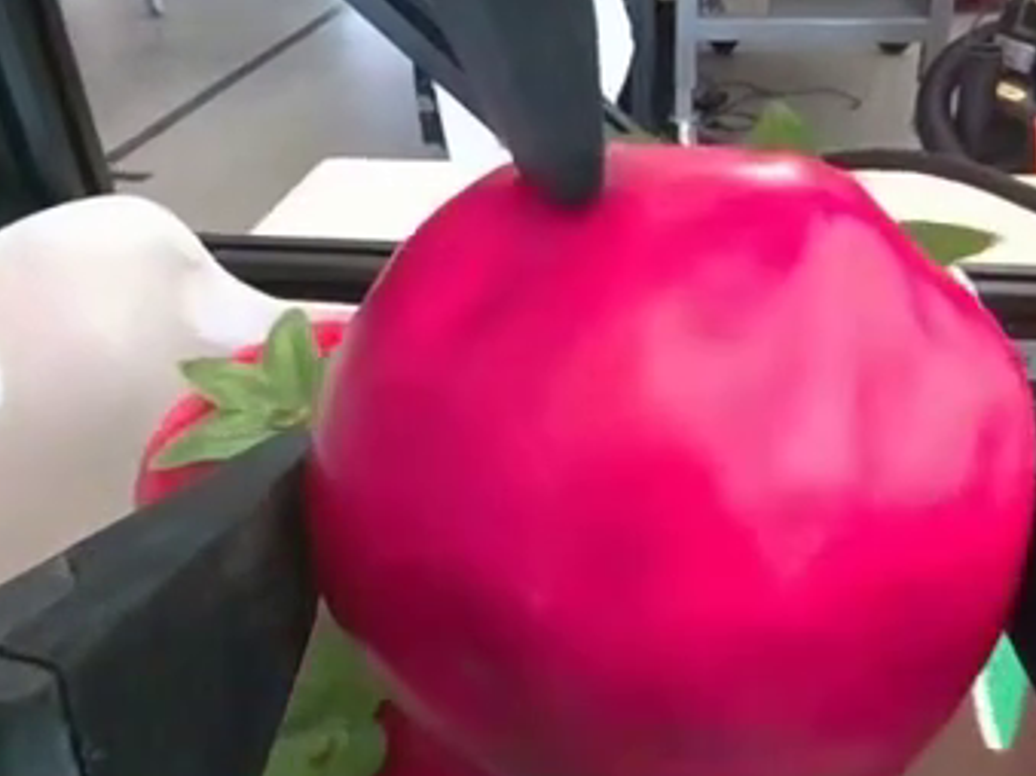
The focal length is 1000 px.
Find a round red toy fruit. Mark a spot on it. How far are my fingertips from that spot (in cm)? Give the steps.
Where the fingertips would meet: pixel (663, 474), depth: about 10.9 cm
Round red toy fruit: pixel (673, 475), depth: about 7.6 cm
Forward = object depth - fingertip depth = 7.6 - 10.9 = -3.3 cm
Right of the fingertips: about -0.2 cm
Down from the fingertips: about -0.5 cm
Total distance = sqrt(forward^2 + right^2 + down^2) = sqrt((-3.3)^2 + (-0.2)^2 + (-0.5)^2) = 3.3 cm
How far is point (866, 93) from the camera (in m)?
2.602
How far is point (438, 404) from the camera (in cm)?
8.2
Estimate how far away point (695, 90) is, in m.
2.456
